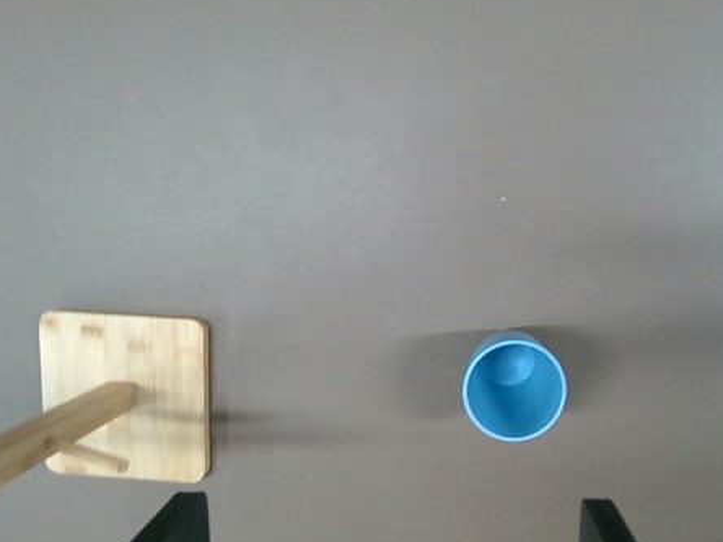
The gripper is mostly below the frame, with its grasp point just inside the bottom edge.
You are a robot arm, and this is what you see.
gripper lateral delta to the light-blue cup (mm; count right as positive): 83
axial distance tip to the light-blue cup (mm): 412
